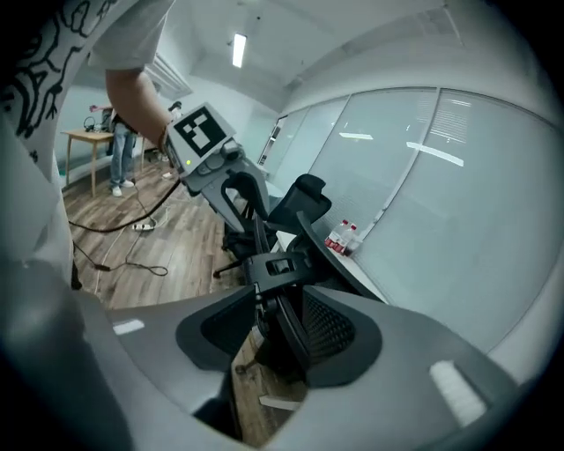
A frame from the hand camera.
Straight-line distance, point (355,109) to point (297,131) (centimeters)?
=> ~151.6 cm
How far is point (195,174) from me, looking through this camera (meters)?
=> ~0.162 m
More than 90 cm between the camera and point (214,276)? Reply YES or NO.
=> YES
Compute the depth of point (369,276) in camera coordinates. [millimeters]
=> ~878 mm
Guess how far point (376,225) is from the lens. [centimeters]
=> ~96.4 cm
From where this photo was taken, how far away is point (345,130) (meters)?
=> ~1.428 m
